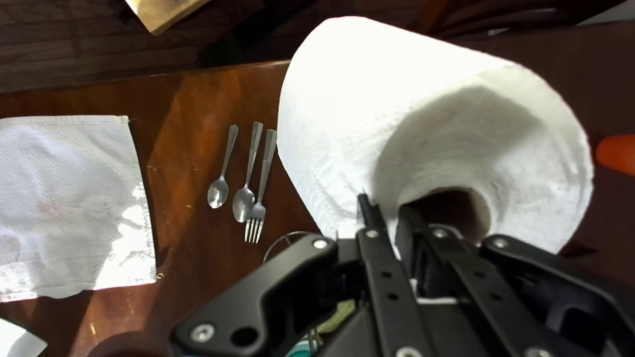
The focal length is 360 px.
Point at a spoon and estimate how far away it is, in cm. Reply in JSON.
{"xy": [243, 197], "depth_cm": 58.2}
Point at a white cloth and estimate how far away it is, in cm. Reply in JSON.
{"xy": [78, 247], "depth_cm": 56.3}
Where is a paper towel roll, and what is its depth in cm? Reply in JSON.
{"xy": [415, 117], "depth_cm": 13.2}
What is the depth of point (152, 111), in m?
0.548
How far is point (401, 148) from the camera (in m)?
0.143
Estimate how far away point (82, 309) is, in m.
0.589
